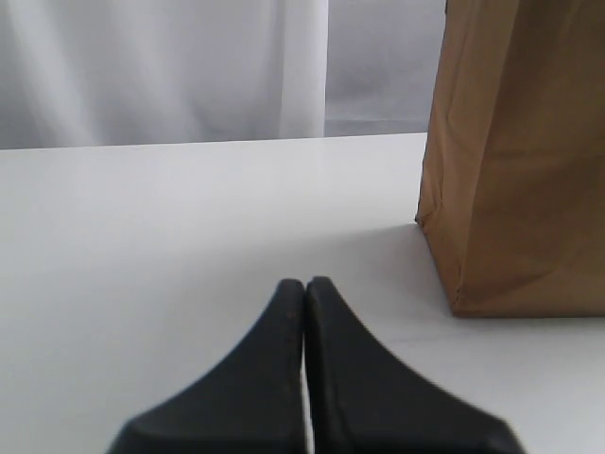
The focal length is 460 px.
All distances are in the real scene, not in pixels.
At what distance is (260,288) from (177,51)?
399 millimetres

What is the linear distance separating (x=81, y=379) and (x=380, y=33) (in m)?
0.566

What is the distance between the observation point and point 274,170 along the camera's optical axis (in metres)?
0.575

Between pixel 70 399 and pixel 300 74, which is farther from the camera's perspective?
pixel 300 74

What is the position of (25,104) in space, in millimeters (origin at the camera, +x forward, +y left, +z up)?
(659, 385, 142)

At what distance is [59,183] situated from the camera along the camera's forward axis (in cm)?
56.5

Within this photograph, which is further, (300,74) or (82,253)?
(300,74)

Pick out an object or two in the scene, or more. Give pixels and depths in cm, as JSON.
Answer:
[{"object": "bag", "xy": [515, 161], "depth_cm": 28.9}]

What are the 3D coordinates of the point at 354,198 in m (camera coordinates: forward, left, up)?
(0.516, -0.060, 0.009)

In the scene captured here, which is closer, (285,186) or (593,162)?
(593,162)

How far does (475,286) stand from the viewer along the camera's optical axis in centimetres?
33.8

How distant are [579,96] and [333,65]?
45.3cm

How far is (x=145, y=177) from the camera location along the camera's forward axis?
1.866ft

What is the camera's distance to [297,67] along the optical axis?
65.2 centimetres

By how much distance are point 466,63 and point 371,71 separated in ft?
1.308

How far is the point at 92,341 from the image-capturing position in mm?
352

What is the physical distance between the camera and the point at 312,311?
0.099 meters

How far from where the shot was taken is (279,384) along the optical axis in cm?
6.9
